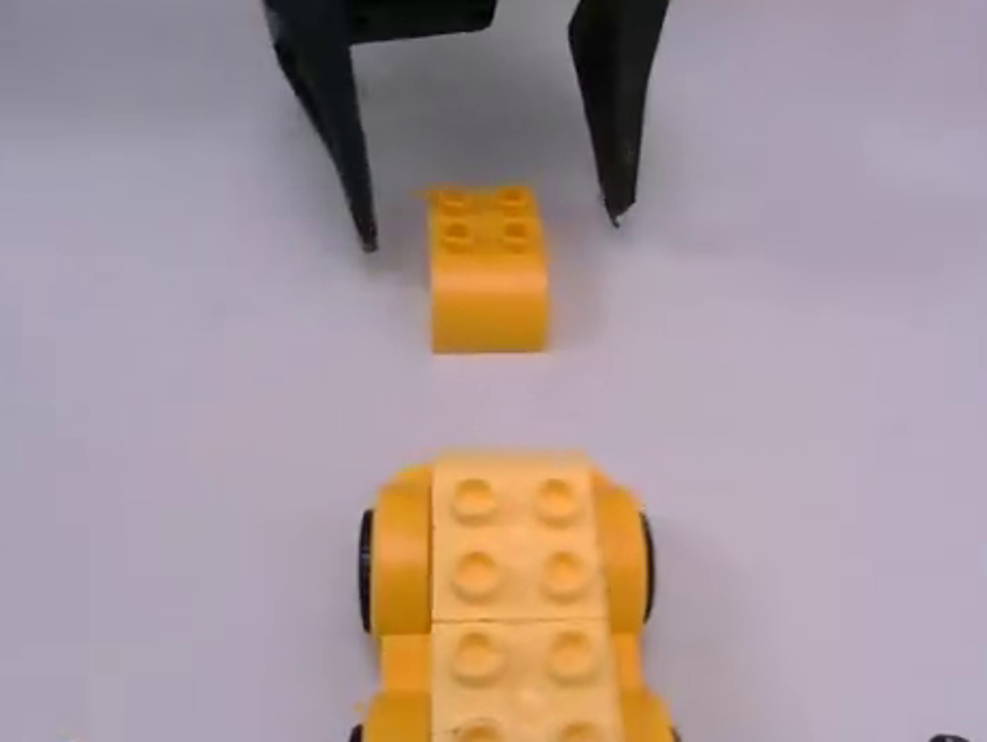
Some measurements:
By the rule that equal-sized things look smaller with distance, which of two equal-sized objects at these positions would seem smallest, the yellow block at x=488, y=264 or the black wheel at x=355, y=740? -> The yellow block.
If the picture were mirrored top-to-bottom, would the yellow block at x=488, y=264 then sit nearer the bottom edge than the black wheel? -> Yes.
